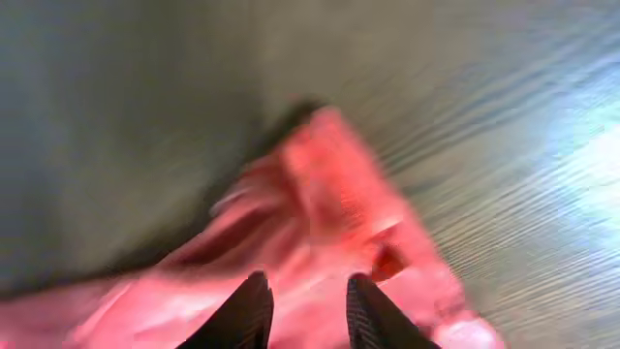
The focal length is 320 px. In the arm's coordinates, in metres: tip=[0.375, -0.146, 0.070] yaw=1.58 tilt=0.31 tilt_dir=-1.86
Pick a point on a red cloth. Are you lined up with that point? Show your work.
Red cloth: at (350, 237)
Where the gripper would land: (348, 199)
Offset right in the picture ≈ 0.003 m
Offset up in the picture ≈ -0.021 m
Picture right, in the arm's axes = (cos(yaw), sin(yaw)) = (cos(1.58), sin(1.58)) = (-0.009, 1.000)
Picture up, in the arm's axes = (-sin(yaw), cos(yaw)) = (-1.000, -0.009)
Move = offset right · picture right + offset up · picture up = 0.003 · (-0.009, 1.000) + (-0.021) · (-1.000, -0.009) = (0.021, 0.003) m
Target = tip + move = (0.375, -0.146) + (0.021, 0.003) = (0.396, -0.143) m
Distance to move = √(0.021² + 0.003²) = 0.021 m
Lined up (within 0.02 m)? 0.021 ≥ 0.02, so no
